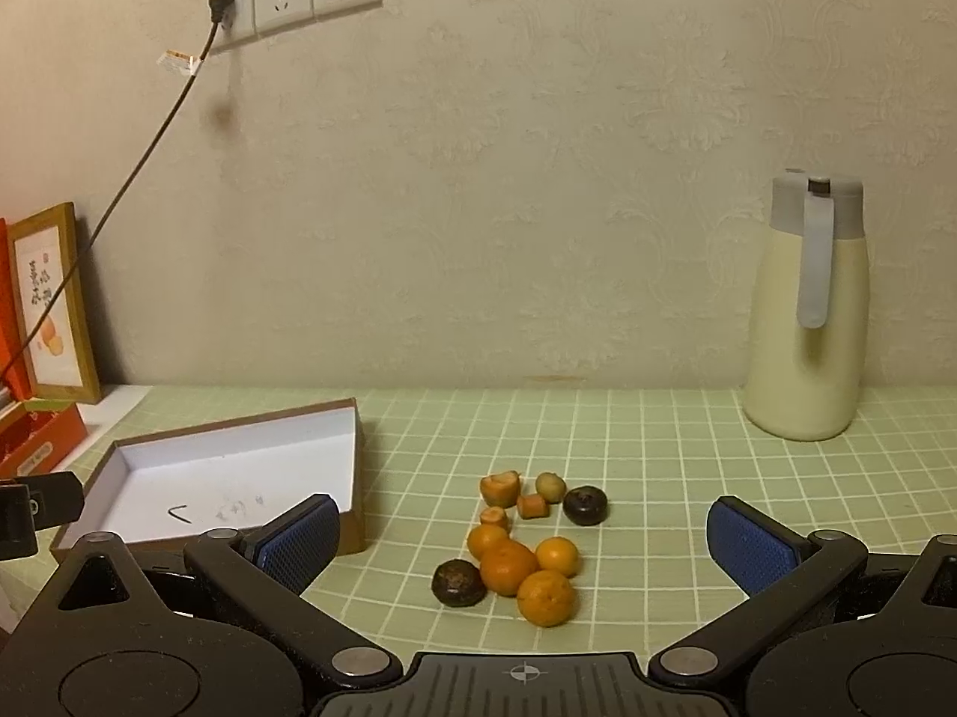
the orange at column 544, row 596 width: 4cm
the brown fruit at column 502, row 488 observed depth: 49cm
